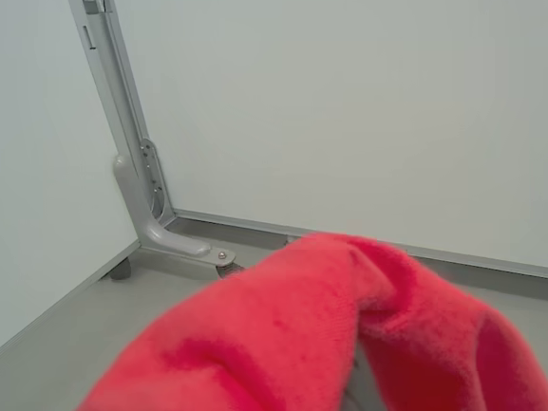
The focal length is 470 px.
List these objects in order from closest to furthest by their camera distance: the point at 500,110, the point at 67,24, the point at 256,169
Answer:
1. the point at 500,110
2. the point at 67,24
3. the point at 256,169

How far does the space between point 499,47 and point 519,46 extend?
2.4 cm

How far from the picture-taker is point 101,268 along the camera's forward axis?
85.0cm

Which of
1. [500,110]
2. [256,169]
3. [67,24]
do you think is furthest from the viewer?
[256,169]

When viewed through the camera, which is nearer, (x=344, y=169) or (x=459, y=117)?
(x=459, y=117)

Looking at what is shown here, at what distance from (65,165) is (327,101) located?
432mm

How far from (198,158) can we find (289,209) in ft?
0.69

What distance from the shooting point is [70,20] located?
2.429ft

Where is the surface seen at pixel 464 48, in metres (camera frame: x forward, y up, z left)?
(0.638, 0.208, -0.255)

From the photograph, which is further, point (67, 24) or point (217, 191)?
point (217, 191)

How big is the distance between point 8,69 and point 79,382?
478 millimetres

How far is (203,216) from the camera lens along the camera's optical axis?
1.01 meters

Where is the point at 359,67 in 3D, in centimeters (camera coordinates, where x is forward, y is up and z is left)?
(71.4, 20.3, -12.7)

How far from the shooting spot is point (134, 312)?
2.851ft

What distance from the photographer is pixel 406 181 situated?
76.2cm

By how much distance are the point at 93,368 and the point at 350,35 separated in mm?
662

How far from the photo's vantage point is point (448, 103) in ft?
2.23

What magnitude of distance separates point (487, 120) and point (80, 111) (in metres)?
0.62

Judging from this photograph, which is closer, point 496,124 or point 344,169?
point 496,124

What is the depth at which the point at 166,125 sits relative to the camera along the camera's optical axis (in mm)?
935

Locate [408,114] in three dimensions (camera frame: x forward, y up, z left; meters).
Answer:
(0.712, 0.135, -0.203)

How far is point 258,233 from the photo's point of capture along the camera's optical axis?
1046mm

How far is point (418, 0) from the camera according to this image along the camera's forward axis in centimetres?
63.9
